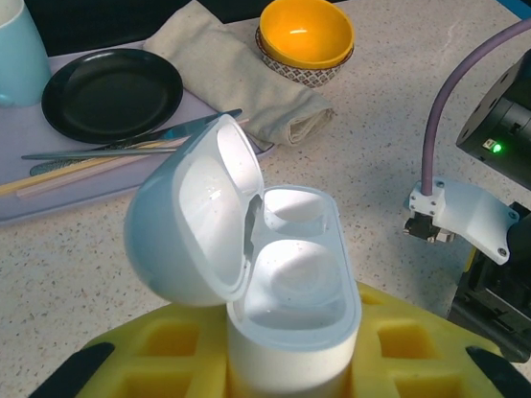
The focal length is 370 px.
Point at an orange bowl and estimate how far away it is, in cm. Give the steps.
Position in the image: (306, 32)
Endpoints: (258, 32), (354, 32)
Size in the image = 354 - 258 = 96 px
True size: about 11.4 cm
Depth = focal length * true size / size in the image = 370 * 11.4 / 96 = 43.9 cm
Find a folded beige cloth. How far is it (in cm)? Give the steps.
Position in the image: (236, 67)
Endpoints: (215, 109), (257, 55)
Size in the image = sqrt((257 - 215)^2 + (109 - 55)^2) = 68 px
True size: about 8.1 cm
Depth = focal length * true size / size in the image = 370 * 8.1 / 68 = 44.1 cm
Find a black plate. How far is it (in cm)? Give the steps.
Position in the image: (112, 93)
Endpoints: (42, 111), (181, 79)
Size in the image = sqrt((181 - 42)^2 + (111 - 79)^2) = 143 px
True size: about 15.0 cm
Depth = focal length * true size / size in the image = 370 * 15.0 / 143 = 38.8 cm
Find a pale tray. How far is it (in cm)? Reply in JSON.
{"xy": [33, 206], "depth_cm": 35.0}
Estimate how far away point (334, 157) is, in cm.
42.4
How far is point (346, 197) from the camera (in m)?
0.40
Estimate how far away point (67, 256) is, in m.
0.33
